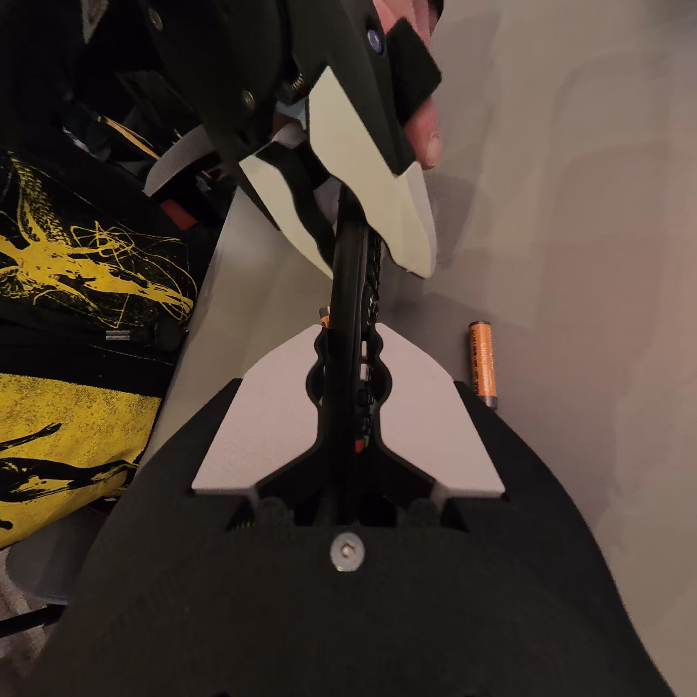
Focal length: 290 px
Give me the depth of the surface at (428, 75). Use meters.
0.109 m
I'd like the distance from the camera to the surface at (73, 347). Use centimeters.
22.5 cm
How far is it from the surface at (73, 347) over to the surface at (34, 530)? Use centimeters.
14.7 cm
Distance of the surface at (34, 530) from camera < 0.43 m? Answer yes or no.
yes
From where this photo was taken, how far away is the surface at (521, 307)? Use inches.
5.8 in
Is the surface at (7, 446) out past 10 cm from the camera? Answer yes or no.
yes
